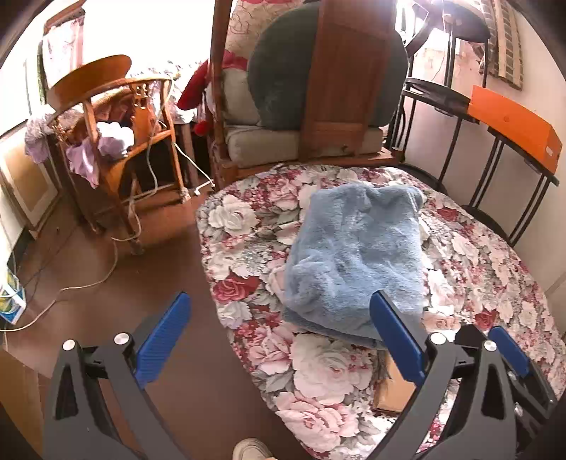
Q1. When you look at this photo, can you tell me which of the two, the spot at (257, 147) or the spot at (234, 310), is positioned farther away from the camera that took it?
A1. I'd go with the spot at (257, 147).

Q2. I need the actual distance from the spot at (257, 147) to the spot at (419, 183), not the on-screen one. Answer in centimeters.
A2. About 49.1 cm, straight-line.

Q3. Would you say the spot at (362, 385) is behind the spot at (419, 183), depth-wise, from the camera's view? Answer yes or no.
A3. no

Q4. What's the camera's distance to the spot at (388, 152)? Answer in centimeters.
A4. Roughly 65.0 cm from the viewpoint.

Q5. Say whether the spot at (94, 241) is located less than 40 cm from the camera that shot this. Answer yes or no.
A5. no

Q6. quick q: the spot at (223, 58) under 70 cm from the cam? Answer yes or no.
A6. yes

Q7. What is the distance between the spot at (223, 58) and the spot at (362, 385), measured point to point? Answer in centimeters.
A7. About 70.0 cm apart.

